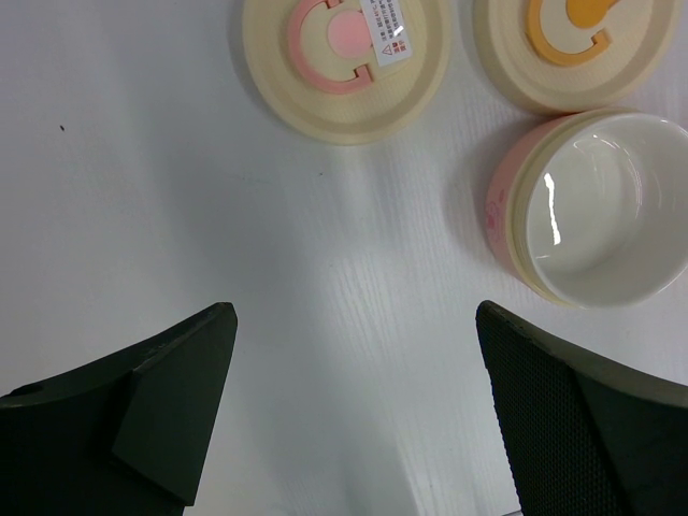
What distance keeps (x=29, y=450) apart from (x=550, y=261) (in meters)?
0.29

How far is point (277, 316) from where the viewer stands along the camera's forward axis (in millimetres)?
280

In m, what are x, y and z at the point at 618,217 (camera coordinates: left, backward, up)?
(-0.175, -0.270, 0.027)

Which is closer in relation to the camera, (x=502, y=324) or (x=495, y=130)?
(x=502, y=324)

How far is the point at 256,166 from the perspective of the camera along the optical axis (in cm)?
25.5

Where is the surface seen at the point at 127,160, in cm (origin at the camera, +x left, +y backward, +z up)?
(13.2, -24.8, 5.8)

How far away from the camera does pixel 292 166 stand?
25.7 centimetres

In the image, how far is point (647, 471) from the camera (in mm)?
62

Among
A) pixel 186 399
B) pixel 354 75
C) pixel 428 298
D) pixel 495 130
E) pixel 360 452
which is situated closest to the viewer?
pixel 186 399

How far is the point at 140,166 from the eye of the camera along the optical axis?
0.818ft

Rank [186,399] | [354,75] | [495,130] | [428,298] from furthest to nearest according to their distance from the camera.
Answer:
[428,298] → [495,130] → [354,75] → [186,399]

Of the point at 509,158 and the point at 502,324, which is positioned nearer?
the point at 502,324

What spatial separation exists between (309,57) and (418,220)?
11.7cm

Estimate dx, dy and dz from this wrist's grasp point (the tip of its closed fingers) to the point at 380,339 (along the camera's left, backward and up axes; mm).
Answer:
(-20, -141, -36)

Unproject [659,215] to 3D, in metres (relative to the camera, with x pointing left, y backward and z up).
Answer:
(-0.188, -0.251, 0.026)

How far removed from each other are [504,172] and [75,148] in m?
0.25

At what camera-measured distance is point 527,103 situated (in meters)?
0.25

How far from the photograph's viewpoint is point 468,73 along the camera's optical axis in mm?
253

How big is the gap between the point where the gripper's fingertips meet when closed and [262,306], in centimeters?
14.1

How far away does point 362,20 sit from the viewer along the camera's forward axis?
226mm

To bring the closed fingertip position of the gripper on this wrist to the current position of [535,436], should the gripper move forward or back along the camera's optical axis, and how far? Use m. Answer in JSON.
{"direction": "back", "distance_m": 0.049}

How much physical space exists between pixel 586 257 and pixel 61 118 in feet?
1.10

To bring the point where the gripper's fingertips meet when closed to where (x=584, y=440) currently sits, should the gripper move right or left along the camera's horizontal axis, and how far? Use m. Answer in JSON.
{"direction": "right", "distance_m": 0.043}

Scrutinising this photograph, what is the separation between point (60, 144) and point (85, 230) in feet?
0.17

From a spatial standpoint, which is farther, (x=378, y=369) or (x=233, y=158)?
(x=378, y=369)

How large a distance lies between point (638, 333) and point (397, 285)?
0.19 metres

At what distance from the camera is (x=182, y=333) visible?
0.11 metres
